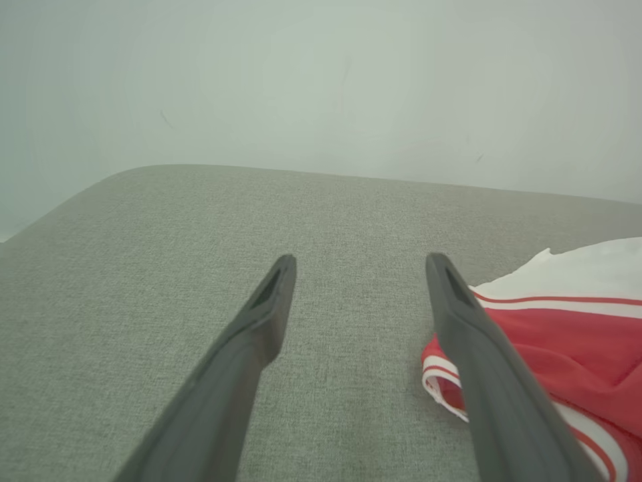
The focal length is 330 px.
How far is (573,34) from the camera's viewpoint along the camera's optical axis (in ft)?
1.611

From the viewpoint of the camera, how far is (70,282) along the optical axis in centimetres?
26.5

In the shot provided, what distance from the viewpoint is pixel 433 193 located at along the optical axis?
0.412 m

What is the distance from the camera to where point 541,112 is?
0.553 meters

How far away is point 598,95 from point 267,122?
607mm

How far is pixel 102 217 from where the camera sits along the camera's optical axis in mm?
355

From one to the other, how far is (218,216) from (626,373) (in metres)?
0.345

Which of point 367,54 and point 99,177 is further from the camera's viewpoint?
point 99,177

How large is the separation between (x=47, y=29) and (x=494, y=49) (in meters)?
0.751

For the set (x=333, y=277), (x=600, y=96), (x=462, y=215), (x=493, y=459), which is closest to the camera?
(x=493, y=459)

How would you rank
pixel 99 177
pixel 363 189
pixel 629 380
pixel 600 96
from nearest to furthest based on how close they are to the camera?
pixel 629 380
pixel 363 189
pixel 600 96
pixel 99 177

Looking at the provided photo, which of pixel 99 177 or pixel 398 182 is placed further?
pixel 99 177

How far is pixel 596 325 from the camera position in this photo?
17.0 cm

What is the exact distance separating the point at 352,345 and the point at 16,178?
2.771ft

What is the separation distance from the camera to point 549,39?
50.0 centimetres

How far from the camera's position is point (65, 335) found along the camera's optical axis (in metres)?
0.221

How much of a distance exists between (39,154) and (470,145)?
33.33 inches

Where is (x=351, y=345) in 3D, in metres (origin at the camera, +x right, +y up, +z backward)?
(0.021, -0.069, -0.210)

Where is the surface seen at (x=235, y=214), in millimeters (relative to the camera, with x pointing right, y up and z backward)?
(-87, 27, -347)

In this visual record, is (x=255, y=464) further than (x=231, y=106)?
No

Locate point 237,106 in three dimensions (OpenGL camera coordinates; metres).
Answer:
(-0.148, 0.241, -0.604)

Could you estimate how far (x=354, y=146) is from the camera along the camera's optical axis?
61.8cm

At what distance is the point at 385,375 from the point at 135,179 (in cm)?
41.8
